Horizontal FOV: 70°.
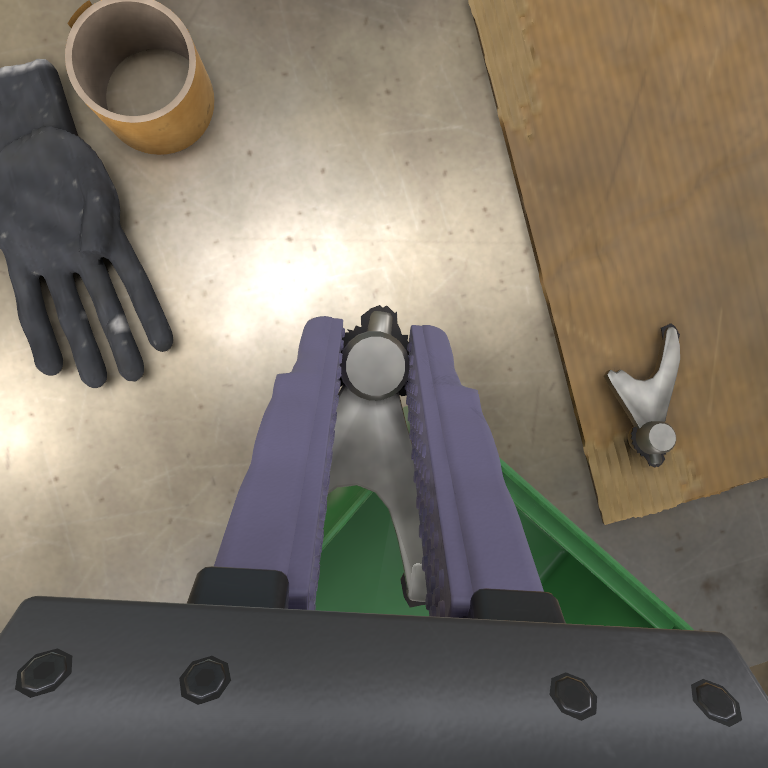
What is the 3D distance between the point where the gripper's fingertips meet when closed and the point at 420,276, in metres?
0.189

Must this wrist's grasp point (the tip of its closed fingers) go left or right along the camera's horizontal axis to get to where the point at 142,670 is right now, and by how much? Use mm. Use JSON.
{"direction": "left", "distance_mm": 21}

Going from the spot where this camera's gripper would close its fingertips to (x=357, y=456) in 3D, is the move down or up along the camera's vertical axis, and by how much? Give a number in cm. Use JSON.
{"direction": "down", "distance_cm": 3.3}

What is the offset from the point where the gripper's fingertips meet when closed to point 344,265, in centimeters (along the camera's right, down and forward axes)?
(-2.2, -6.3, 17.5)

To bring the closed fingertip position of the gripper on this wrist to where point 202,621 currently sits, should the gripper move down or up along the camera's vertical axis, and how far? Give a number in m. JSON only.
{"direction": "down", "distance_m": 0.037}

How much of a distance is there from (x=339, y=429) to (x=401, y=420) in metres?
0.018

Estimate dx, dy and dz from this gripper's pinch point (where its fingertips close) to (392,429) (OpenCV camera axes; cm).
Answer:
(0.5, 2.5, -0.7)

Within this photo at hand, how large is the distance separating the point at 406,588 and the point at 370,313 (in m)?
0.084

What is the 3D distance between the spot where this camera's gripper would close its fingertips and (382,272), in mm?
186

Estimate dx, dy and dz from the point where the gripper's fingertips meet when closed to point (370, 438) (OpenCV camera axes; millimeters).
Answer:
(-1, 28, -8)

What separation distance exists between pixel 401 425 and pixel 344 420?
1.7 centimetres

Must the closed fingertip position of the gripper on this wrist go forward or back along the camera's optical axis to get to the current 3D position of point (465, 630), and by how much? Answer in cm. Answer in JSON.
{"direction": "back", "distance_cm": 10.7}

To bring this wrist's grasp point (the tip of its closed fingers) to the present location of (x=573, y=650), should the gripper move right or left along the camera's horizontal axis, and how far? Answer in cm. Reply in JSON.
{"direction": "right", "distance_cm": 2.4}

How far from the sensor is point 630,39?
13.70 inches

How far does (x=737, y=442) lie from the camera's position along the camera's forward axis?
0.356 m

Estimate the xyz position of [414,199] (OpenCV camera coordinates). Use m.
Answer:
(0.019, -0.117, 0.346)

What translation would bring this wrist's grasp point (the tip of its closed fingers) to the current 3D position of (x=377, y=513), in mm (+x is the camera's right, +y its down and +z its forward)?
(-1, 93, 174)

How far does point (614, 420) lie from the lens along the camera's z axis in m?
0.350

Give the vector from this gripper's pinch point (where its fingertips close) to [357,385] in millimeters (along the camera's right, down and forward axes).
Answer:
(-4, 12, -17)

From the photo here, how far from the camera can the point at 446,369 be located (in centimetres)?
13.9
